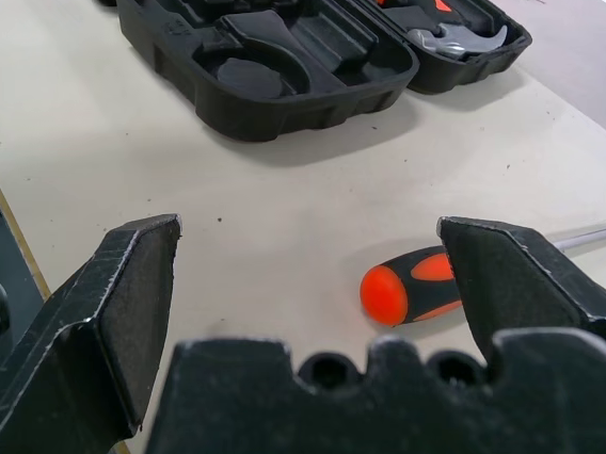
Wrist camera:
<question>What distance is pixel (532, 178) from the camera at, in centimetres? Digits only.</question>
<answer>26.0</answer>
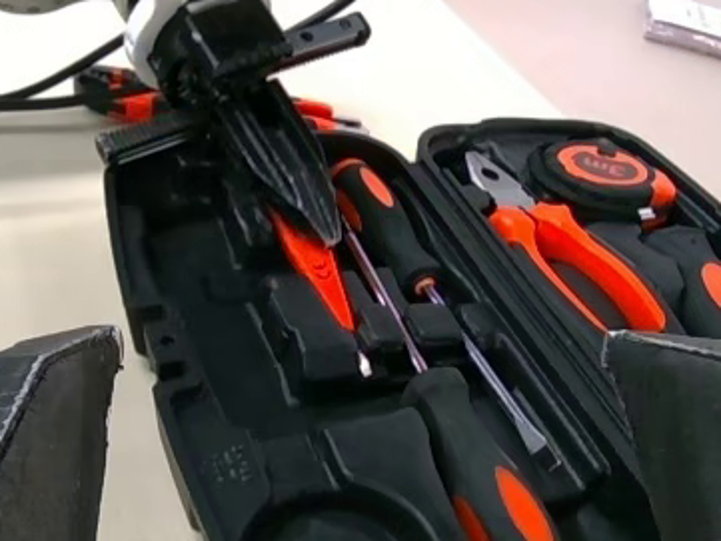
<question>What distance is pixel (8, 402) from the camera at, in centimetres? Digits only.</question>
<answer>6.8</answer>
